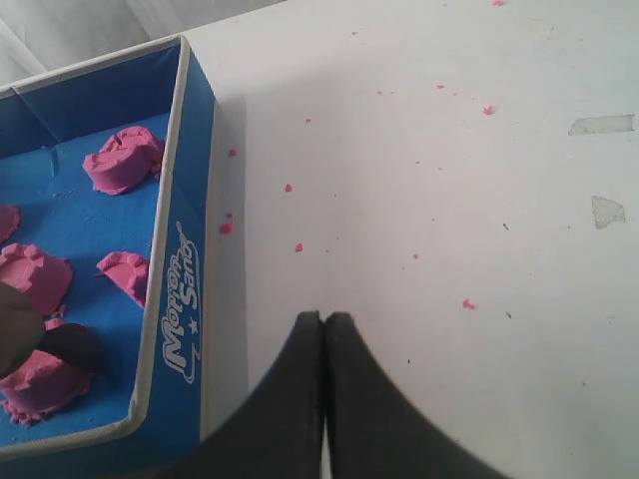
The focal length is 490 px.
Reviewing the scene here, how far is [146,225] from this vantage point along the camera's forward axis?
1.573 ft

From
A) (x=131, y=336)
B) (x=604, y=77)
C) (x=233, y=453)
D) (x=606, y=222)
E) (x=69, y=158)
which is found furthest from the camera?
(x=69, y=158)

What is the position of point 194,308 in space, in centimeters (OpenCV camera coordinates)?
(-9.2, 6.8, 36.5)

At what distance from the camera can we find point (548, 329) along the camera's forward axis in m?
0.327

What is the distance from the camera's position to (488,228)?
38.7 cm

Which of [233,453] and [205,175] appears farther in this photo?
[205,175]

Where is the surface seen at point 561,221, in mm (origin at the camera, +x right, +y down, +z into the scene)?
(185, 3, 376)

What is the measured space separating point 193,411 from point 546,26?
498 millimetres

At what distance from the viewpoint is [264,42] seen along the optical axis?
643 mm

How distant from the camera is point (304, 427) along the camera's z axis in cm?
7.1

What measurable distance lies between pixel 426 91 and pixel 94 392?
405 millimetres

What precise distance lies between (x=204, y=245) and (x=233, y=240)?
0.027m

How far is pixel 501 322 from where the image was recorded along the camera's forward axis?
1.107 feet

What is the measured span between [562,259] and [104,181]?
427mm

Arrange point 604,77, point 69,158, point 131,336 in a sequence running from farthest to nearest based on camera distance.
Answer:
1. point 69,158
2. point 604,77
3. point 131,336

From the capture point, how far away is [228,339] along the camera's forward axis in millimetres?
379

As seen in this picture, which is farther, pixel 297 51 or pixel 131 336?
pixel 297 51

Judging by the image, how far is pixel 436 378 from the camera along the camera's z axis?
32.4 cm

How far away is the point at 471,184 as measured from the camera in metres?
0.418

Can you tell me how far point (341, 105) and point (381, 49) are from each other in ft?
0.323

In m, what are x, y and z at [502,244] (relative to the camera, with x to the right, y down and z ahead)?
(0.140, 0.021, 0.375)

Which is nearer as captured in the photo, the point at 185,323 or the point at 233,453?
the point at 233,453

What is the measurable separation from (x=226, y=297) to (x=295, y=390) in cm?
33.3
